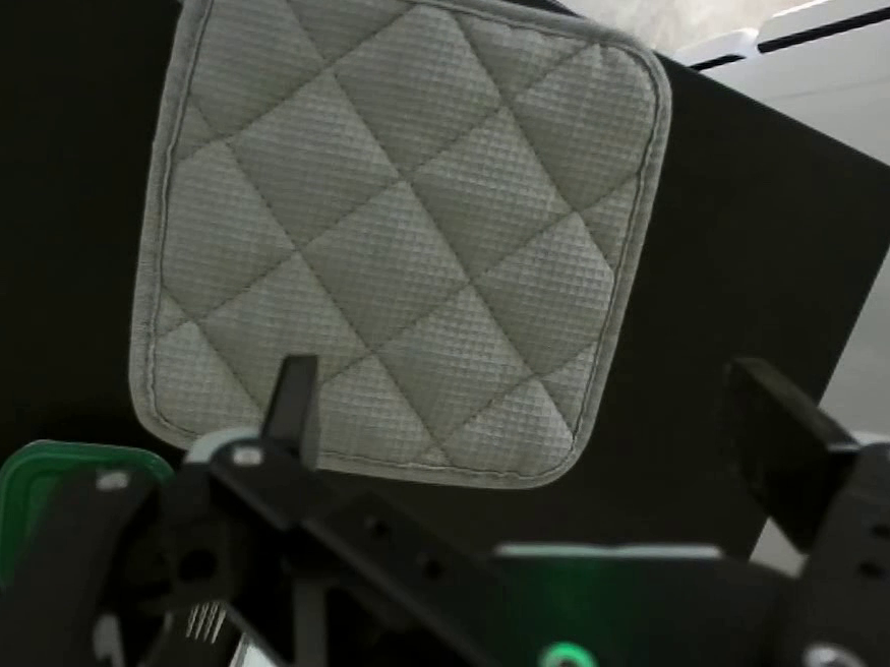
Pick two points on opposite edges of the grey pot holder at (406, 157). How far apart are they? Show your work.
Physical span: about 21.0 cm
Edges: (148, 187), (636, 263)
Span in pixels = sqrt((636 - 148)^2 + (263 - 187)^2) = 494 px
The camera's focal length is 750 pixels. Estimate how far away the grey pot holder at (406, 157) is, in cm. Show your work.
Distance = focal length * physical span / span in pixels = 750 * 21.0 / 494 = 31.9 cm
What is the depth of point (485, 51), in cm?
31.0
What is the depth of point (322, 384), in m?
0.322
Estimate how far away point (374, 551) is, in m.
0.086
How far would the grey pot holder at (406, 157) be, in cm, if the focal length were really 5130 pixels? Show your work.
Distance = focal length * physical span / span in pixels = 5130 * 21.0 / 494 = 218.1 cm
